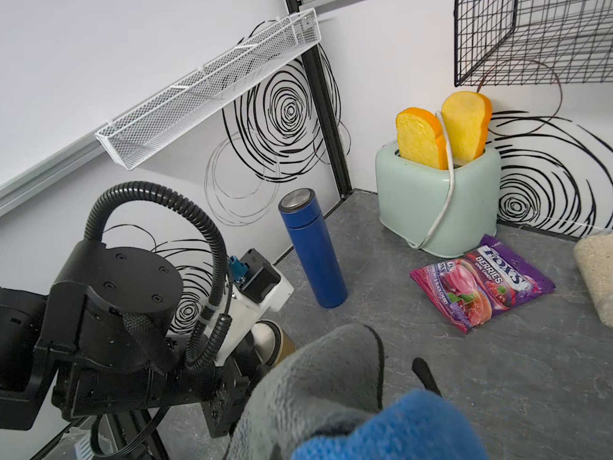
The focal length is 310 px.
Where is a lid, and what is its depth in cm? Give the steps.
Pixel: (298, 197)
Edge pixels: (279, 208), (313, 191)
Size in pixels = sqrt((313 - 279)**2 + (208 - 191)**2) = 38 px
True size ~ 5.9 cm
Distance = focal length * true size / size in pixels = 310 * 5.9 / 38 = 48.1 cm
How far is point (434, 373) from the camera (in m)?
0.465
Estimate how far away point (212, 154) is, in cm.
66.0
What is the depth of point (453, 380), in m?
0.450
